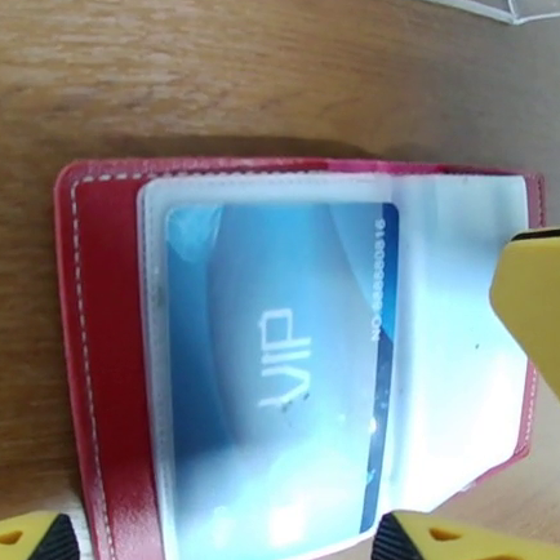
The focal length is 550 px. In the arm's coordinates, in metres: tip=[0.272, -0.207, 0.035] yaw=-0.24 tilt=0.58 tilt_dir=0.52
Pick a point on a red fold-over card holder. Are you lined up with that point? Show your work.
Red fold-over card holder: pixel (101, 374)
Going straight down, the gripper lands at: (207, 488)
Gap right in the image ≈ -0.020 m
Gap up in the image ≈ 0.026 m
Image right, in the arm's axes = (cos(yaw), sin(yaw)) = (cos(-0.24), sin(-0.24)) = (0.971, -0.238)
Image up, in the arm's axes = (-sin(yaw), cos(yaw)) = (0.238, 0.971)
Move = gap right * image right + gap up * image up = -0.020 * (0.971, -0.238) + 0.026 * (0.238, 0.971) = (-0.013, 0.030) m
New position = tip + move = (0.272, -0.207) + (-0.013, 0.030) = (0.259, -0.177) m
Length of the move = sqrt((-0.013)^2 + 0.030^2) = 0.033 m
Lined up (within 0.02 m)? 0.033 >= 0.02, so no
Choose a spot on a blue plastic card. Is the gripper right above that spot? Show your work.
Blue plastic card: pixel (284, 349)
Going straight down, the gripper lands at: (207, 488)
Gap right in the image ≈ 0.017 m
Gap up in the image ≈ 0.029 m
Image right, in the arm's axes = (cos(yaw), sin(yaw)) = (cos(-0.24), sin(-0.24)) = (0.971, -0.238)
Image up, in the arm's axes = (-sin(yaw), cos(yaw)) = (0.238, 0.971)
Move = gap right * image right + gap up * image up = 0.017 * (0.971, -0.238) + 0.029 * (0.238, 0.971) = (0.023, 0.024) m
New position = tip + move = (0.272, -0.207) + (0.023, 0.024) = (0.295, -0.183) m
Length of the move = sqrt(0.023^2 + 0.024^2) = 0.033 m
Lined up (within 0.02 m)? 0.033 >= 0.02, so no
